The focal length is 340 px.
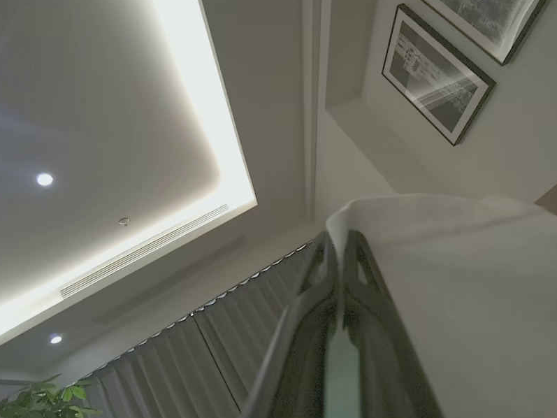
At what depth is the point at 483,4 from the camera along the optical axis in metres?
1.164

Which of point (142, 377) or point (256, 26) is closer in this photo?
point (256, 26)

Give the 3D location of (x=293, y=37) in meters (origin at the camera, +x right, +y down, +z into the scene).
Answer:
(0.088, -1.004, 2.003)

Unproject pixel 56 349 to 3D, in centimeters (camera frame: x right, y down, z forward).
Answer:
(-202.8, 129.8, 342.7)

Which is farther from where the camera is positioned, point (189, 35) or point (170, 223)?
point (170, 223)

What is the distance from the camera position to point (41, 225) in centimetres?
240.1

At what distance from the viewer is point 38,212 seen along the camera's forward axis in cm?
231.9

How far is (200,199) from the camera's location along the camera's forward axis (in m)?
2.966

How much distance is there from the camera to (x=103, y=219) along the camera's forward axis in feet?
8.629

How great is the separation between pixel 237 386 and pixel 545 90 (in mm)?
3320

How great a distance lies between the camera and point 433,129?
5.724 feet

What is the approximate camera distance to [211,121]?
2.379 m

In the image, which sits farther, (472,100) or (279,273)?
(279,273)

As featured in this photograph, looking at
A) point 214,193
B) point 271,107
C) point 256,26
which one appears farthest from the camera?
point 214,193

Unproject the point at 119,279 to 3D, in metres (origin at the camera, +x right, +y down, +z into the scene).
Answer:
(-1.314, 0.595, 3.076)

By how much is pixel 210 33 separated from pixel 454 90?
1.227m

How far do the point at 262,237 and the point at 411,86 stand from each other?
2413 millimetres

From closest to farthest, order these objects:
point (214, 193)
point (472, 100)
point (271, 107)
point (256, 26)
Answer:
point (472, 100), point (256, 26), point (271, 107), point (214, 193)

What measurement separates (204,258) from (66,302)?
1131mm

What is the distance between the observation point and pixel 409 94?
5.692 feet

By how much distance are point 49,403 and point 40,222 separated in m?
1.306

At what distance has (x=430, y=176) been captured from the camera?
191.3 cm

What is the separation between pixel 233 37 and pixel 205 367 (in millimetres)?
2901
